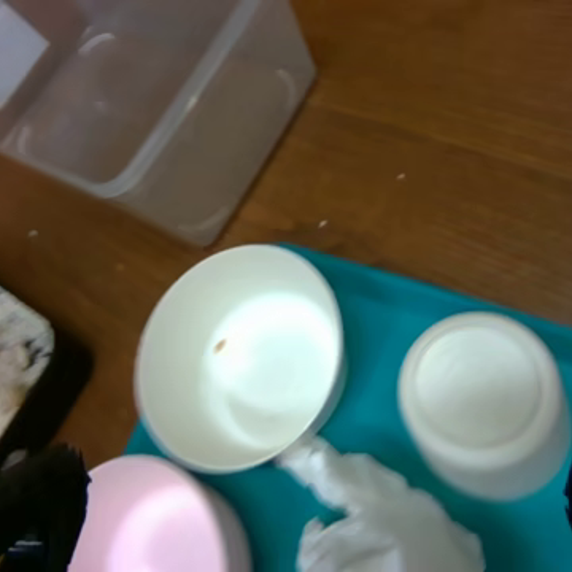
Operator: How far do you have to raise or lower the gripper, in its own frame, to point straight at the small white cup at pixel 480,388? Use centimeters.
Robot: down 4 cm
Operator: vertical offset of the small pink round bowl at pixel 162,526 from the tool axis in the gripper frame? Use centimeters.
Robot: down 18 cm
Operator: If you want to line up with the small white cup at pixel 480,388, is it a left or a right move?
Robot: right
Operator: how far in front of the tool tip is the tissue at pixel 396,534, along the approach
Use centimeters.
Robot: ~8 cm
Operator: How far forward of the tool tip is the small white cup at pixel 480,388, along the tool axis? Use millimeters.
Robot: ~82 mm
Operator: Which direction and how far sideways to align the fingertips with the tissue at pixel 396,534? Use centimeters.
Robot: right 3 cm
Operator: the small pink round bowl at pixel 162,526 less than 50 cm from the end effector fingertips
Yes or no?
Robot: yes
